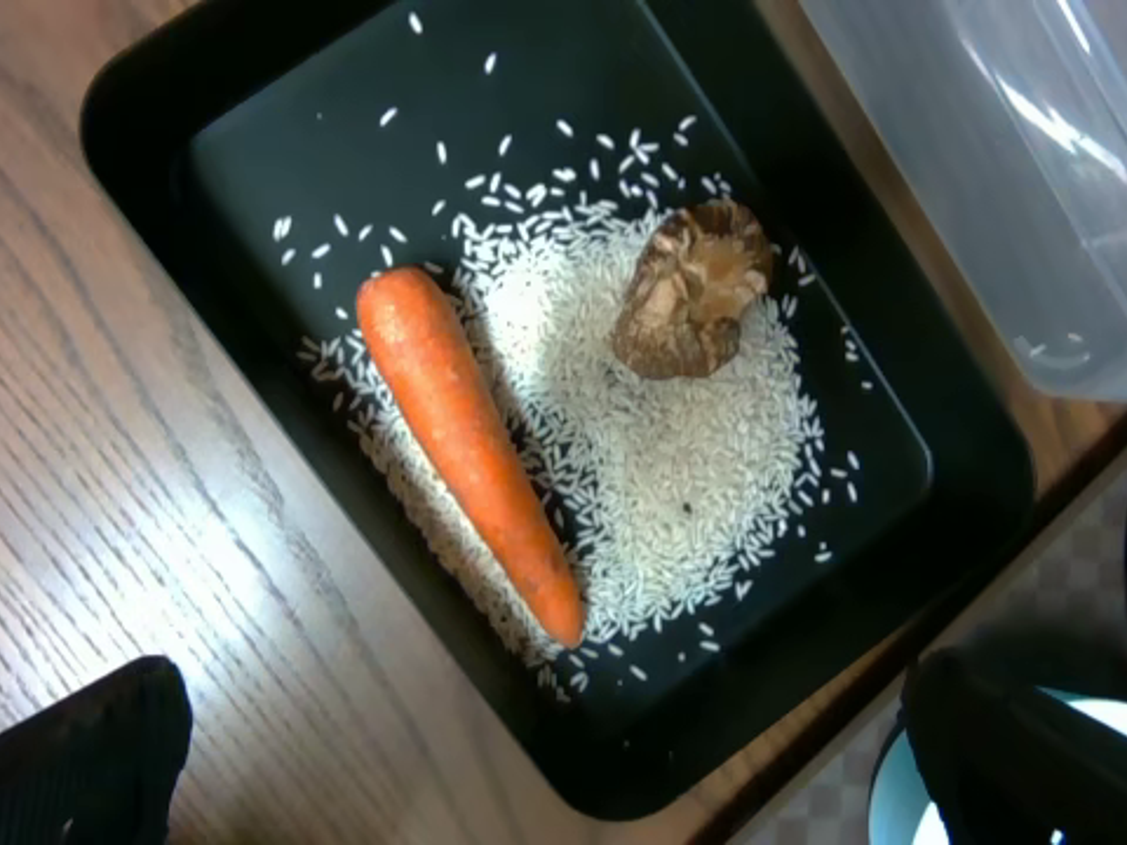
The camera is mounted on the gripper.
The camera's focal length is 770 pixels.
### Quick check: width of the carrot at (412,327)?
Around 2.3 cm across.

